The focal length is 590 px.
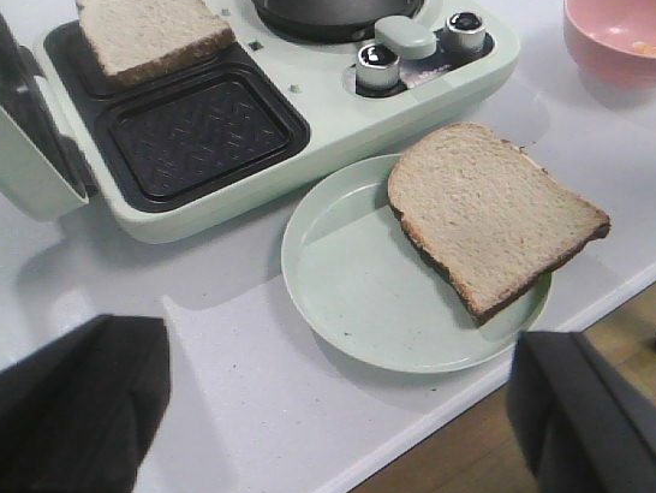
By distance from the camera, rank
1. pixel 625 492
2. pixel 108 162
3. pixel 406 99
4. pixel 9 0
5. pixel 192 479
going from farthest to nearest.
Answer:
1. pixel 9 0
2. pixel 406 99
3. pixel 108 162
4. pixel 192 479
5. pixel 625 492

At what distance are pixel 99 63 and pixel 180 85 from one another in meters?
0.071

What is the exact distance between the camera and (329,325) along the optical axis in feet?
1.279

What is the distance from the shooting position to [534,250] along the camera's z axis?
388 mm

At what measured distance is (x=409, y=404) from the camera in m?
0.362

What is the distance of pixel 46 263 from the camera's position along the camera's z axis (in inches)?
17.26

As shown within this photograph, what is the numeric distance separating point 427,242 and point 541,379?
0.318 metres

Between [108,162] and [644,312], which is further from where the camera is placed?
[644,312]

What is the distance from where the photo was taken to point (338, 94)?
448 millimetres

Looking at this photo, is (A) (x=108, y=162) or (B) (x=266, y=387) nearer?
(B) (x=266, y=387)

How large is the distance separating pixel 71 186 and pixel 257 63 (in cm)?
20.2

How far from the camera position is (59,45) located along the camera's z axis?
1.638 feet

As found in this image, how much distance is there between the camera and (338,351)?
38.5cm

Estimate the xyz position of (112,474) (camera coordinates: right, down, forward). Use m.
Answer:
(-0.029, 0.031, 0.083)

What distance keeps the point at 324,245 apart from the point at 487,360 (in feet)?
0.463

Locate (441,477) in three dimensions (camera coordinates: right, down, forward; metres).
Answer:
(0.203, 0.412, 1.064)

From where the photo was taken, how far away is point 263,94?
454mm

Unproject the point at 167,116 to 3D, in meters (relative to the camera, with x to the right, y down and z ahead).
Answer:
(-0.121, -0.099, 0.449)

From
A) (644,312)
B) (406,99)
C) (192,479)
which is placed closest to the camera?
(192,479)

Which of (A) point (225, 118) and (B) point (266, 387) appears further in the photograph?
(A) point (225, 118)

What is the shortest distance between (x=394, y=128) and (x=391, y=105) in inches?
0.69

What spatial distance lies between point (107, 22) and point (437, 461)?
0.906 metres

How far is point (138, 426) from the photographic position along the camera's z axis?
9.5cm
